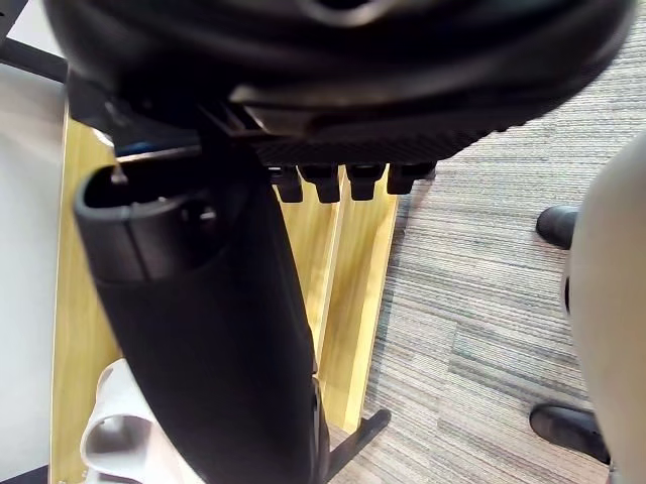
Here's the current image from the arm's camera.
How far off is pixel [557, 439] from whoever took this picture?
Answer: about 46.4 centimetres
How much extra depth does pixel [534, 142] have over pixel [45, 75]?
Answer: about 19.1 centimetres
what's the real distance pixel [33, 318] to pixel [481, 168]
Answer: about 69.6 centimetres
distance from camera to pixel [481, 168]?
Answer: about 55.7 centimetres
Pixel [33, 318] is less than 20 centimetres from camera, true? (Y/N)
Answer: N
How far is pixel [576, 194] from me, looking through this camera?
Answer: about 47.6 centimetres
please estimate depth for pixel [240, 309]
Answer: about 5.0 centimetres
